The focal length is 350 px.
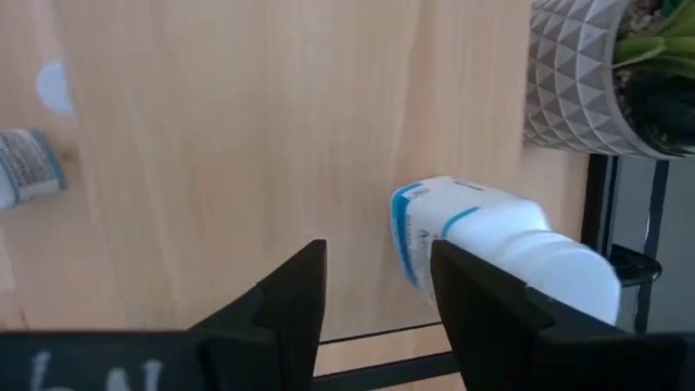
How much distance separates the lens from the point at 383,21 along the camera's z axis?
149 mm

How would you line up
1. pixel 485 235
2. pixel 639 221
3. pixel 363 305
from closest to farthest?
pixel 485 235, pixel 363 305, pixel 639 221

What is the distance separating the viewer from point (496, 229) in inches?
4.21

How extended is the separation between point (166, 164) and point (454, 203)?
0.11m

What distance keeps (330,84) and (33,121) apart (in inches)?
9.54

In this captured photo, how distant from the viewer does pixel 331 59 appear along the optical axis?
148 mm

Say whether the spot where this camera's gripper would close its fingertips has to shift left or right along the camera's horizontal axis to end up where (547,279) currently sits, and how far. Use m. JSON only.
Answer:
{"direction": "right", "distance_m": 0.042}

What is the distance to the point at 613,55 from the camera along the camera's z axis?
205 mm

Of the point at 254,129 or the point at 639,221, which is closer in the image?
the point at 254,129

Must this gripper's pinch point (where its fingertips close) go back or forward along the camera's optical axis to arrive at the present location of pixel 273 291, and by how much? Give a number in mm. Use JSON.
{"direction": "back", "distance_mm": 39}

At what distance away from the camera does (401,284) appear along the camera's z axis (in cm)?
17.7

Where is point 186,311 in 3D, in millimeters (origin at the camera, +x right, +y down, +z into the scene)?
(-72, 52, 157)

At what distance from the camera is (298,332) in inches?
2.76

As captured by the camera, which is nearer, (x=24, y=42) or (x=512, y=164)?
(x=512, y=164)

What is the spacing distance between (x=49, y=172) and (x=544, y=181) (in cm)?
43.2

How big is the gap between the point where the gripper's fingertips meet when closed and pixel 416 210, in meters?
0.04

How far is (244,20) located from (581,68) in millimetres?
203

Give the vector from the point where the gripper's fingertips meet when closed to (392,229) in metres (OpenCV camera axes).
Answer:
(0.011, -0.003, 0.057)

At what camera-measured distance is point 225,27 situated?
0.450 feet

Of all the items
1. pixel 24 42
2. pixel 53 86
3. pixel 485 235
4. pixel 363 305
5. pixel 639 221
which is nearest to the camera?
pixel 485 235

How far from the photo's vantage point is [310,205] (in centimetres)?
16.0

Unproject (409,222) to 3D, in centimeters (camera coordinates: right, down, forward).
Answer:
(2.6, 1.1, 14.6)

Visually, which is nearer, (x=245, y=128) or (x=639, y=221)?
(x=245, y=128)

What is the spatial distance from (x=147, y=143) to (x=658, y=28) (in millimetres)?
265

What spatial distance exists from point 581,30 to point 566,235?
0.23 metres

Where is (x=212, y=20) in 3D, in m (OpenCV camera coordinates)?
(-0.052, -0.068, 0.136)

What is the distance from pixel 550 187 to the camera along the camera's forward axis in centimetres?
35.9
